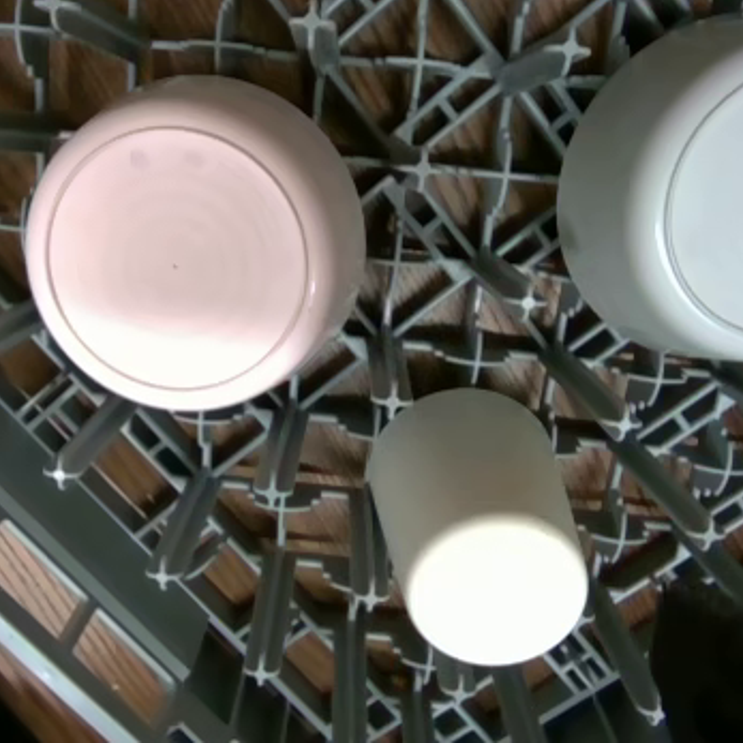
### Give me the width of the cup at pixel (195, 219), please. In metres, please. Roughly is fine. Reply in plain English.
To fit around the cup at pixel (195, 219), the fingers should spread 0.11 m.

